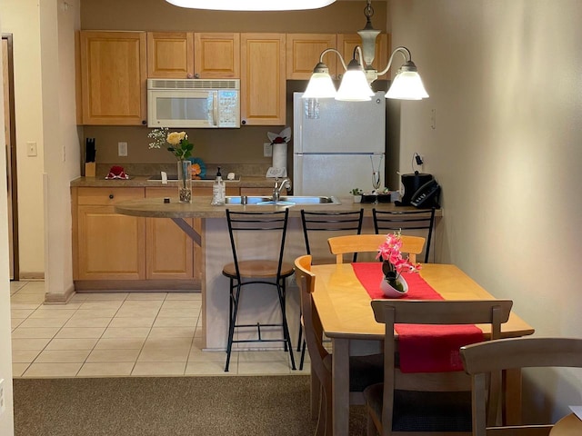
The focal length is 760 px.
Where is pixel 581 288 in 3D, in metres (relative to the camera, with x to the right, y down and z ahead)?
(0.99, 0.24, 2.60)

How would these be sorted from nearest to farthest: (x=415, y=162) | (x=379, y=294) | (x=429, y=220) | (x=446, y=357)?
(x=446, y=357)
(x=379, y=294)
(x=429, y=220)
(x=415, y=162)

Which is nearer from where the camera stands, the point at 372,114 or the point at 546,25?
the point at 546,25

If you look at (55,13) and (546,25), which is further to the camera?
(55,13)

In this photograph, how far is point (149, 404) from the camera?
12.1 feet

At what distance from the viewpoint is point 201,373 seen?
4.11 metres

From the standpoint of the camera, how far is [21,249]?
6.41 m

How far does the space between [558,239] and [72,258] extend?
13.4 feet

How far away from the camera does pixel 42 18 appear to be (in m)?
5.44

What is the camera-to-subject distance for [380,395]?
8.45 feet

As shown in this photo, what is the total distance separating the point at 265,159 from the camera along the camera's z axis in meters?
6.59

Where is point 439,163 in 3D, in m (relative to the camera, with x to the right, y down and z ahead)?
(0.89, -0.33, 4.54)

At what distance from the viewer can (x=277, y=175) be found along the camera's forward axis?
19.1ft

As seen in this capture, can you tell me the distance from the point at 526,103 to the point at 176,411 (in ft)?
6.90

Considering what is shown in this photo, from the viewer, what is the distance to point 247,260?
446cm

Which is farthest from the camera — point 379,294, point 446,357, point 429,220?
point 429,220

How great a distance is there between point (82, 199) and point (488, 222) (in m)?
3.39

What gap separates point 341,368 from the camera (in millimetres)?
2590

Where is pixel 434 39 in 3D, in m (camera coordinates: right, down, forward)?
(0.89, -1.11, 4.72)

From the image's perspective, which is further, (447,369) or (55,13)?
(55,13)

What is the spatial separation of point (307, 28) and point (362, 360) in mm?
4032

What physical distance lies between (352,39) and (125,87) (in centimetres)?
186

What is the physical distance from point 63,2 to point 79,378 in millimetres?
2962
